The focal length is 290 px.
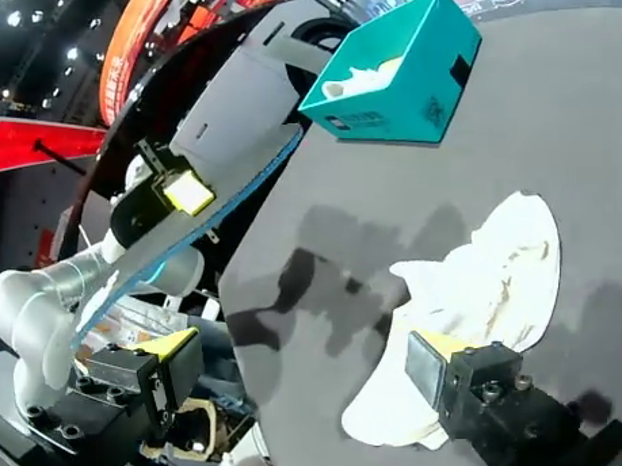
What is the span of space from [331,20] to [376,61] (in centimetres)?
231.8

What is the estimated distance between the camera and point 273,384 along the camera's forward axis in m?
0.502

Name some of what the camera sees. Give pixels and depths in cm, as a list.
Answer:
- white cloth (474,297): 19.3 cm

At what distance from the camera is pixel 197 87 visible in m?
2.192

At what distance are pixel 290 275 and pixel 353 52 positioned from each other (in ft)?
2.061

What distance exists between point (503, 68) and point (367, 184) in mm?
357

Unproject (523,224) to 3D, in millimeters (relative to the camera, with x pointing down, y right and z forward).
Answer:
(-8, 197, 213)

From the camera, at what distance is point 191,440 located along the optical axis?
1.449 metres

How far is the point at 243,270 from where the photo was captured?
0.886m

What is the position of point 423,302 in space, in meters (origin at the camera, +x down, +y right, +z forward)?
(0.046, 0.075, 0.178)

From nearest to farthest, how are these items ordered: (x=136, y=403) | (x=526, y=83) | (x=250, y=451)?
1. (x=136, y=403)
2. (x=526, y=83)
3. (x=250, y=451)

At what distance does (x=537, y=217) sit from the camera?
0.208 meters

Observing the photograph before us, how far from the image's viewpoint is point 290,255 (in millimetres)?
680

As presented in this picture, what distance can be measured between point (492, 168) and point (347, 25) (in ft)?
9.700

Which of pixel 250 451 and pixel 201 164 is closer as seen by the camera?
pixel 250 451

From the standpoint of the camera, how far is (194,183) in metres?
0.199

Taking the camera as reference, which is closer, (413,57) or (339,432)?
(339,432)

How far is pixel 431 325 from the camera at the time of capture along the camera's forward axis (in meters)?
0.174
